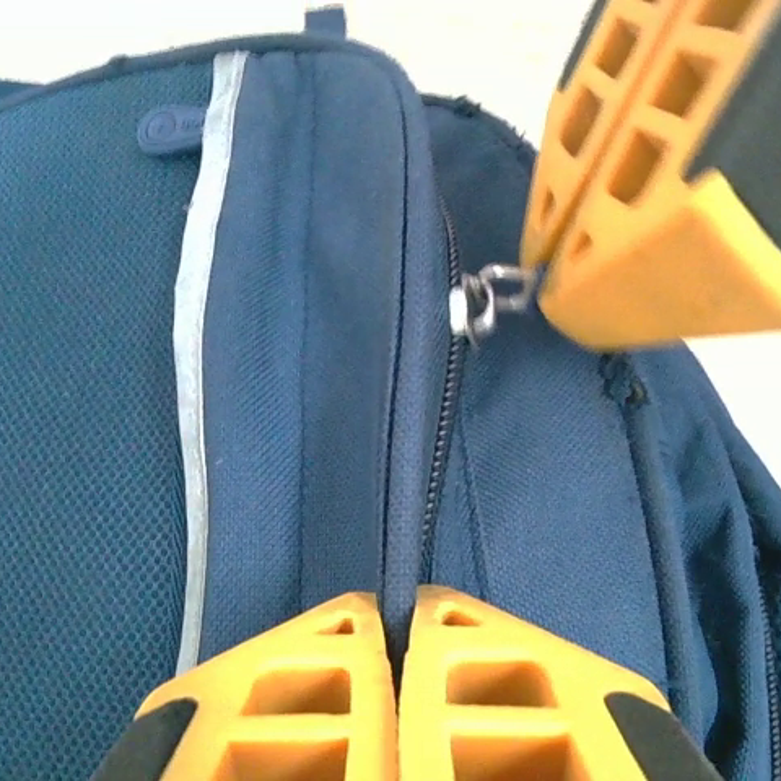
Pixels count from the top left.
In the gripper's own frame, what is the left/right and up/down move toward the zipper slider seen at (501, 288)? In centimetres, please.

2.0 cm right, 3.7 cm up

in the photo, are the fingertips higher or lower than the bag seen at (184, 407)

lower

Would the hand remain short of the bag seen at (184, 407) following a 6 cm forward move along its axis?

nope

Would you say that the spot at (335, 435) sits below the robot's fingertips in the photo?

nope

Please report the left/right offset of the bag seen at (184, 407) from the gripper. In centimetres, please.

4.1 cm left

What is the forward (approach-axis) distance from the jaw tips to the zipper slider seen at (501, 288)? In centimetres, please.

4.4 cm

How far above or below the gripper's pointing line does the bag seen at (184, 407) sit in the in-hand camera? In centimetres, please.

1.4 cm up

